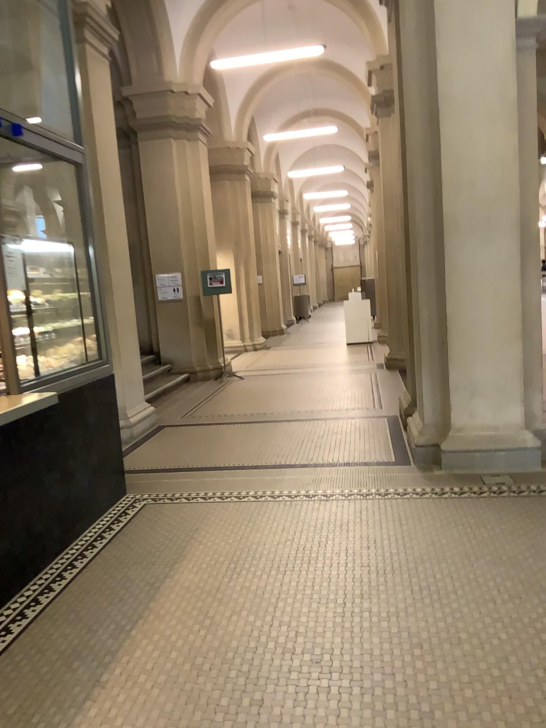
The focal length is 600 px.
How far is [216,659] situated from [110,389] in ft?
8.14

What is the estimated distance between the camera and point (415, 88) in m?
4.51

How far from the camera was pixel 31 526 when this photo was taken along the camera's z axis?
3223 mm

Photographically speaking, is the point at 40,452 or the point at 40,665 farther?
the point at 40,452

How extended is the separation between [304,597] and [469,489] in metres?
1.75

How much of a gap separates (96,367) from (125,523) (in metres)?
1.10

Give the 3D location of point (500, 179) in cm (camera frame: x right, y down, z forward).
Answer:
(162, -130, 431)

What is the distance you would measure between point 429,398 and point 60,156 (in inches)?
123

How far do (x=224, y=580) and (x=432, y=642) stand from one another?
3.60ft

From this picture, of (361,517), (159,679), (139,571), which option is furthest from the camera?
(361,517)

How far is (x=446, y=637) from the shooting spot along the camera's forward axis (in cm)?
245

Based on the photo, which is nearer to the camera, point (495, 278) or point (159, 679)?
point (159, 679)

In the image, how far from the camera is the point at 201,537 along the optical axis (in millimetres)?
3619

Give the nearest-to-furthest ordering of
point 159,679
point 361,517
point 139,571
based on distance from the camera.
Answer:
point 159,679, point 139,571, point 361,517

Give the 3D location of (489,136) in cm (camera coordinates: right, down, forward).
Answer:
(152, -159, 427)

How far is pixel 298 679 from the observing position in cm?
225

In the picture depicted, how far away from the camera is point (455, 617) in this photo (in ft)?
8.48

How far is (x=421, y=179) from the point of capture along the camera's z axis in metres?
4.50

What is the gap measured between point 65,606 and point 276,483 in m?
1.92

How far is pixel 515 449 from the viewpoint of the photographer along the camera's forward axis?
4.51 metres

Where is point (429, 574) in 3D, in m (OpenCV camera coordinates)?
(0.76, 1.05, 2.97)

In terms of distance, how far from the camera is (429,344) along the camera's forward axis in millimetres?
4586

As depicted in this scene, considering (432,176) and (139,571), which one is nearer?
(139,571)
